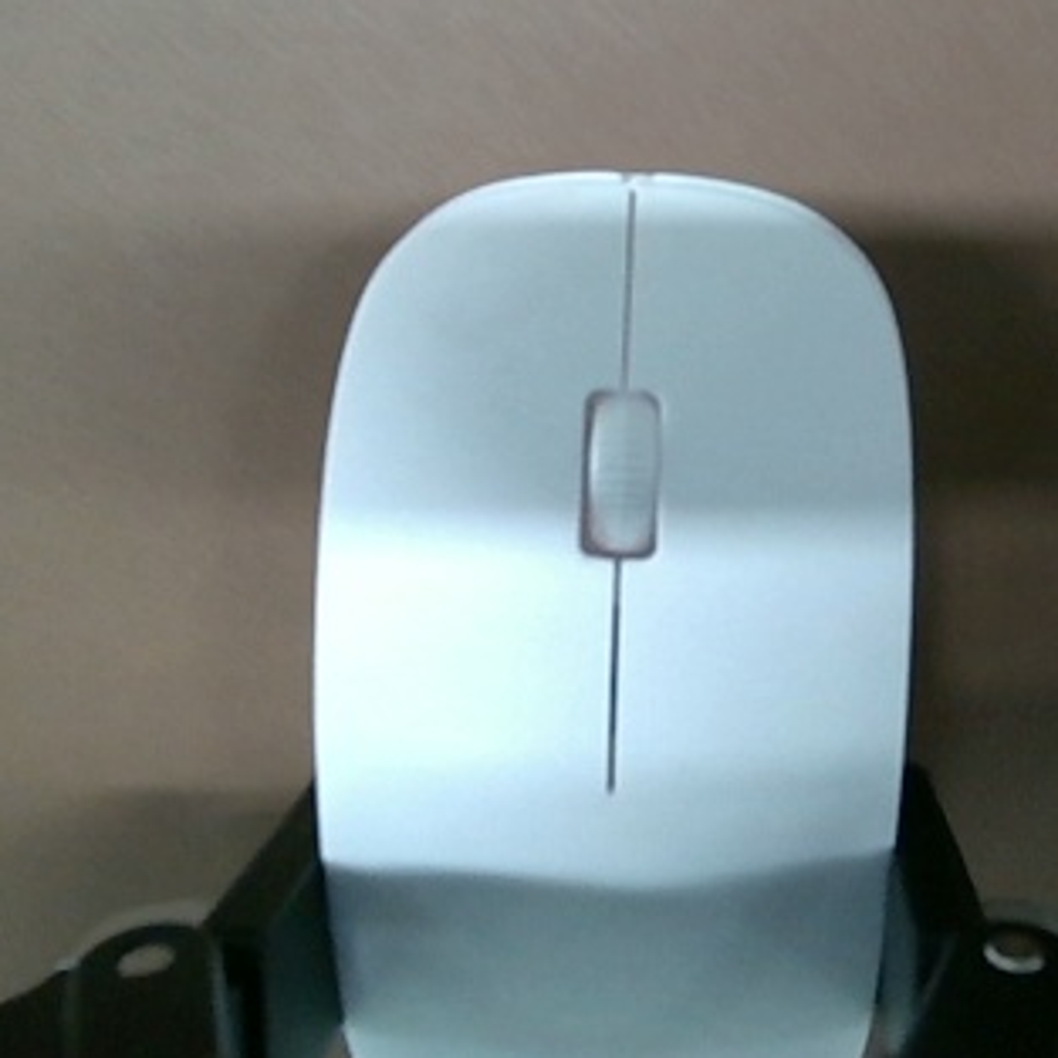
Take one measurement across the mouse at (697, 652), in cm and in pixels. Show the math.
True size ≈ 5.6 cm
Edges: (316, 652), (907, 652)
Size in the image = 907 − 316 = 591 px
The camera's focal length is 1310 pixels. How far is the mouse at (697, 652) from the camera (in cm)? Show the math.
Depth = focal length × true size ÷ size in the image = 1310 × 5.6 ÷ 591 = 12.4 cm
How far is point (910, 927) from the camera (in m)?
0.122
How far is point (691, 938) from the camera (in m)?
0.127
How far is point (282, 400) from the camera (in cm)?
14.5
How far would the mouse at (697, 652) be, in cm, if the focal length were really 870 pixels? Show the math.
Depth = focal length × true size ÷ size in the image = 870 × 5.6 ÷ 591 = 8.2 cm
